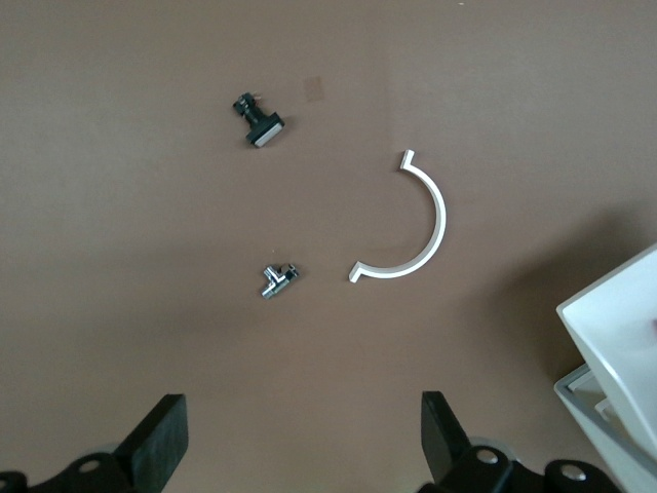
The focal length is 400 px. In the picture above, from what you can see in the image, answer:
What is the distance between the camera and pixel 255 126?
1.653 feet

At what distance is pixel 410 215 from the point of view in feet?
1.821

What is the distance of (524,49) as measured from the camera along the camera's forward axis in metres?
0.514

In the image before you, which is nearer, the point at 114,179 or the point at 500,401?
the point at 114,179

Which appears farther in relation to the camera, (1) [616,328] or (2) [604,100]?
(2) [604,100]

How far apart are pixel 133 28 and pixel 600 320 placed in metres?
0.658

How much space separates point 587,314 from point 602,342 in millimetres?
42

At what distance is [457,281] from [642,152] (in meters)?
0.306

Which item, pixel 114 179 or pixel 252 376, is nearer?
pixel 114 179

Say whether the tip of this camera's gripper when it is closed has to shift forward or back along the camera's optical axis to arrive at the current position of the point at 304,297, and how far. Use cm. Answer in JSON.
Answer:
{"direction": "forward", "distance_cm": 41.2}

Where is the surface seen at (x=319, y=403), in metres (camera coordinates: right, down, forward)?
(-0.018, 0.234, 0.612)

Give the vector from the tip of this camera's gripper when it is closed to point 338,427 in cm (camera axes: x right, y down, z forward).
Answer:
(2.1, 21.5, 45.7)

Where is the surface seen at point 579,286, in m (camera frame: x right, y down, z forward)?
(0.365, 0.052, 0.582)

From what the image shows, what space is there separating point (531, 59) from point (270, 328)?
0.511 metres

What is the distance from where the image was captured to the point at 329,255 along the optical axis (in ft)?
1.853

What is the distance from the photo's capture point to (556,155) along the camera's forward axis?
54.2 centimetres

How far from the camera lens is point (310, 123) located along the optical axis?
52.8 centimetres

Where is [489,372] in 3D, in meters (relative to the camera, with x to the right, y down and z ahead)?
(0.242, 0.186, 0.608)

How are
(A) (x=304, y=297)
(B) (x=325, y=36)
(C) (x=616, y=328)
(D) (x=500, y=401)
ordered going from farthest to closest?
(D) (x=500, y=401)
(A) (x=304, y=297)
(B) (x=325, y=36)
(C) (x=616, y=328)

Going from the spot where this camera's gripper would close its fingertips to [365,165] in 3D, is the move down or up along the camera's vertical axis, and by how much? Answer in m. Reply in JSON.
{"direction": "up", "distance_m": 0.178}

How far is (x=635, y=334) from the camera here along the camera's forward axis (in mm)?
446

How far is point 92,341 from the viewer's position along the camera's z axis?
1.916ft

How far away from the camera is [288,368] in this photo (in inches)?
23.59

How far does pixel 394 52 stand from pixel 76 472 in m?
0.537

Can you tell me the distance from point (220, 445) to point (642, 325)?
59.8 centimetres

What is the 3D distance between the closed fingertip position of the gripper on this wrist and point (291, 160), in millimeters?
418

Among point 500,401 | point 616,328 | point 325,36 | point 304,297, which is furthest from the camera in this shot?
point 500,401
